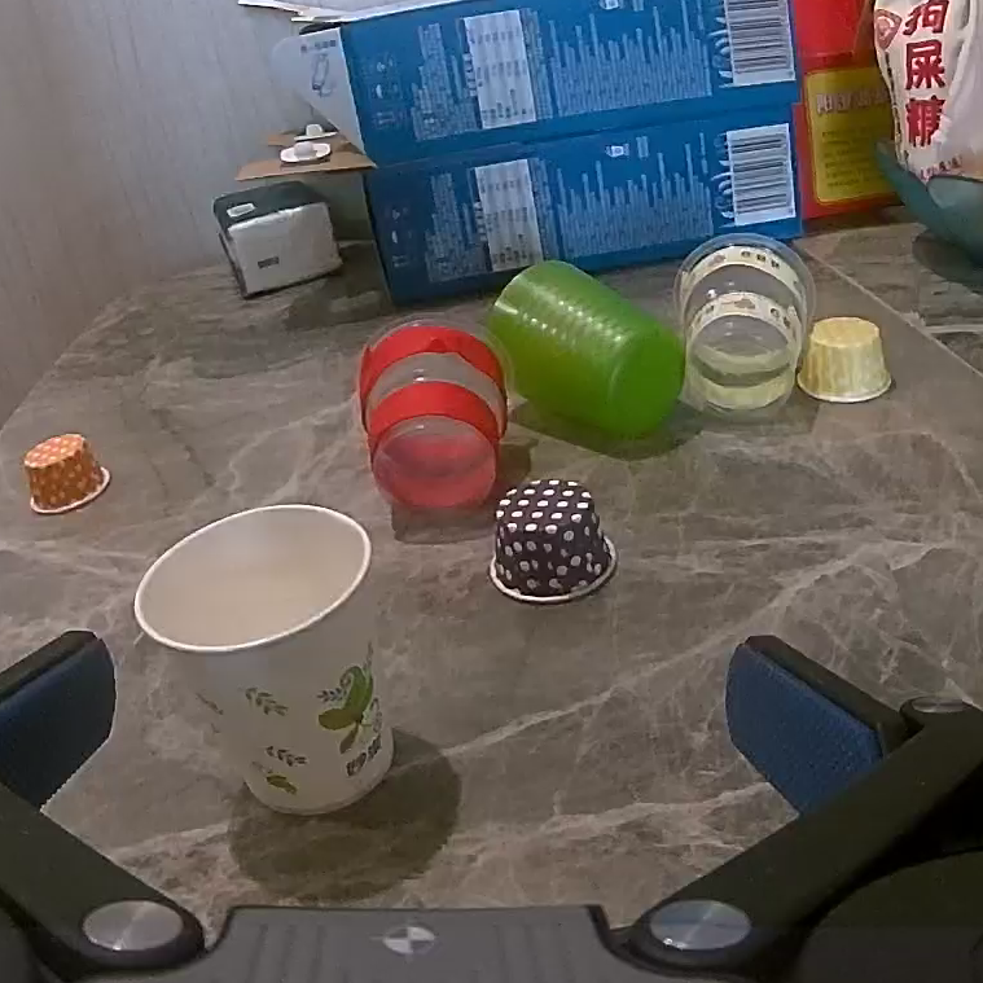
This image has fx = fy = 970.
Suppose a radar at the camera lens pinged once. Would the echo off the orange dotted cup at (62,475) arrive after the echo off the white patterned paper cup at (286,680)? Answer: yes
Suppose I flip the picture like a mirror. Where does the orange dotted cup at (62,475) land relative to the white patterned paper cup at (286,680): right or left? Answer: right
Reading this photo left to right like a line of text, which comes first, the white patterned paper cup at (286,680) or the orange dotted cup at (62,475)? Answer: the orange dotted cup
If the image centre were the origin and the x-axis pointed left, would the white drawstring bag at (948,31)'s x value be negative or positive? Answer: negative
